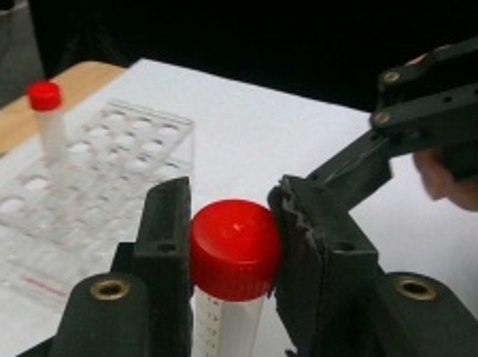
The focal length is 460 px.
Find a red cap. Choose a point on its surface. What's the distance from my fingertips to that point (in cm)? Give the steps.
Where the fingertips would meet: pixel (230, 233), depth ≈ 11.4 cm
Red cap: pixel (236, 247), depth ≈ 8.4 cm
Forward = object depth - fingertip depth = 8.4 - 11.4 = -3.0 cm
Right of the fingertips ≈ -0.1 cm
Down from the fingertips ≈ 0.1 cm
Distance = sqrt(forward^2 + right^2 + down^2) = sqrt((-3.0)^2 + (-0.1)^2 + 0.1^2) = 3.0 cm
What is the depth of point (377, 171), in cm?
18.4
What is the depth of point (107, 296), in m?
0.070
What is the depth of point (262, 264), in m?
0.084
